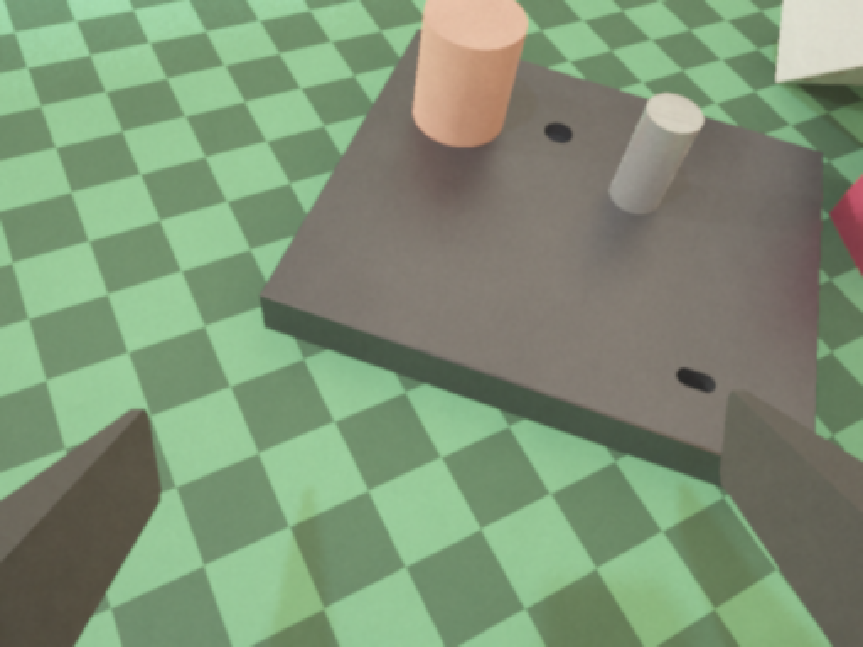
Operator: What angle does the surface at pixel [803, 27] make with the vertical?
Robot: 0 deg
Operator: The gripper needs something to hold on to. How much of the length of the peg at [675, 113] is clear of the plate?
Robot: 3.4 centimetres
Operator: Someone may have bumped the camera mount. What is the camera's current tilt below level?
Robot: 56 deg
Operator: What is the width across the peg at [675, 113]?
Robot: 1.7 centimetres
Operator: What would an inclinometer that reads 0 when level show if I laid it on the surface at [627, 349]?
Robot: 0 deg
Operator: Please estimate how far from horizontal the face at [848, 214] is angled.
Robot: 90 deg
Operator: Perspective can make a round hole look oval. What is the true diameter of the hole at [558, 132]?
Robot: 1.0 centimetres
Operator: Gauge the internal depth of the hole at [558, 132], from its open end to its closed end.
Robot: 0.5 centimetres
